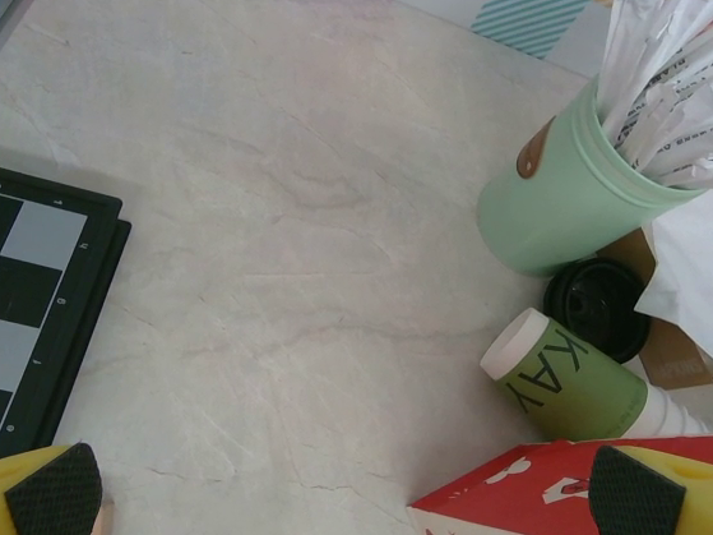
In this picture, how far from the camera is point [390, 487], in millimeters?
Approx. 359 millimeters.
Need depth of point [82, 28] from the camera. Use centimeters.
Approx. 42.8 centimeters.
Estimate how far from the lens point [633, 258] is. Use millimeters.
Approx. 437 millimeters.
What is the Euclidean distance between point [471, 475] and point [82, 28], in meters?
Approx. 0.485 meters.
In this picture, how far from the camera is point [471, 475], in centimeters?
Approx. 36.4 centimeters.
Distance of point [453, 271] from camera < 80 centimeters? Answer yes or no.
Yes.
